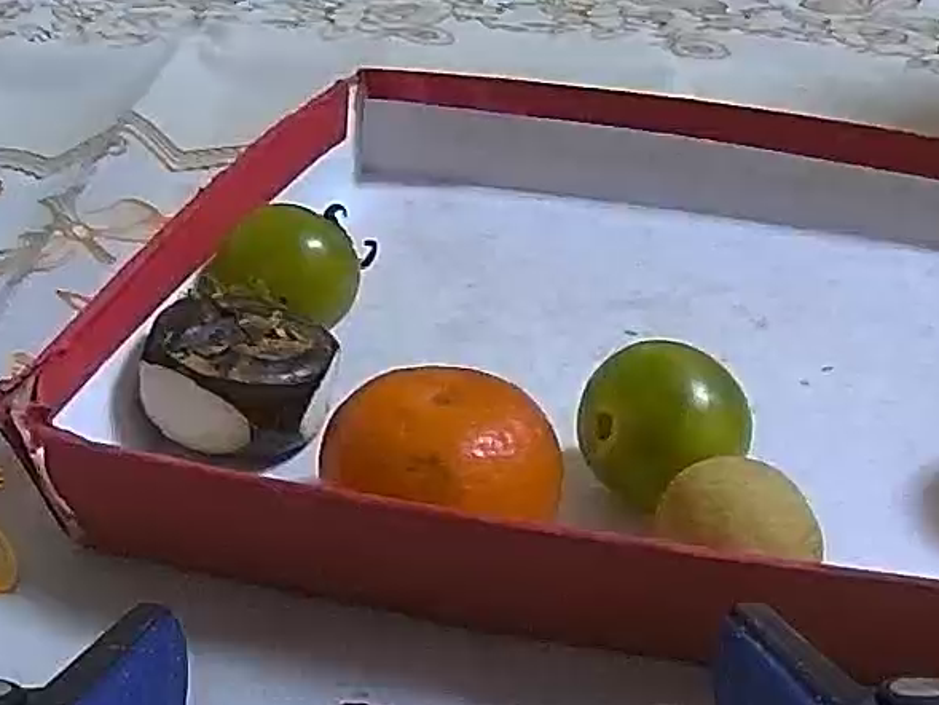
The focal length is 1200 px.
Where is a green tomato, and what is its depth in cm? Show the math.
Pixel: (290, 265)
Edges: (227, 235), (357, 282)
Apparent size = sqrt((357 - 227)**2 + (282 - 235)**2) = 138 px
Real size ~ 3.3 cm
Depth = focal length * real size / apparent size = 1200 * 3.3 / 138 = 28.7 cm
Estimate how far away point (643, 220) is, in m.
0.35
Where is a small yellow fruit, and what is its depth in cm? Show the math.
Pixel: (740, 509)
Edges: (664, 491), (819, 522)
Apparent size = sqrt((819 - 664)**2 + (522 - 491)**2) = 158 px
Real size ~ 2.9 cm
Depth = focal length * real size / apparent size = 1200 * 2.9 / 158 = 22.0 cm
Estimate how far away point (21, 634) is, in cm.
20.6
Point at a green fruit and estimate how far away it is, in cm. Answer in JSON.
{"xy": [665, 405], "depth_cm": 22.5}
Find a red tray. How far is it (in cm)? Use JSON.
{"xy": [625, 573], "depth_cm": 18.8}
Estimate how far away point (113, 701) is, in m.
0.11
